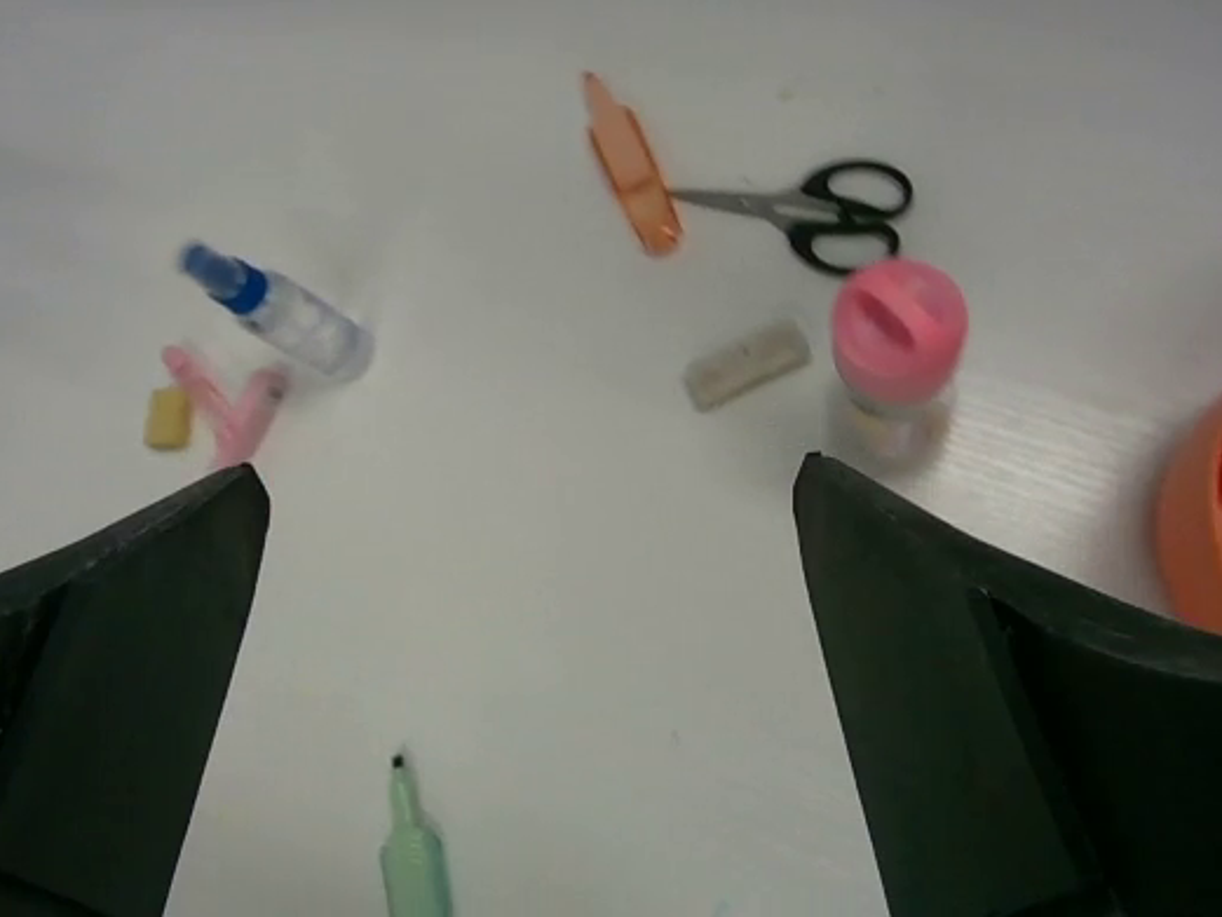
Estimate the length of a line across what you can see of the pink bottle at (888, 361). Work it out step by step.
Physical span ≈ 3.7 cm
Edge pixels: (833, 361), (958, 361)
Span in the image = 958 - 833 = 125 px
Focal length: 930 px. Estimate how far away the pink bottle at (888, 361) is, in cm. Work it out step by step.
Depth = focal length × physical span / span in the image = 930 × 3.7 / 125 = 27.5 cm
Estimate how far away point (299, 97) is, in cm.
56.5
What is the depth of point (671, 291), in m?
0.445
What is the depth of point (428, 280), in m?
0.493
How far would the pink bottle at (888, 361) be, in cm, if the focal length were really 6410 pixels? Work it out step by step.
Depth = focal length × physical span / span in the image = 6410 × 3.7 / 125 = 189.7 cm
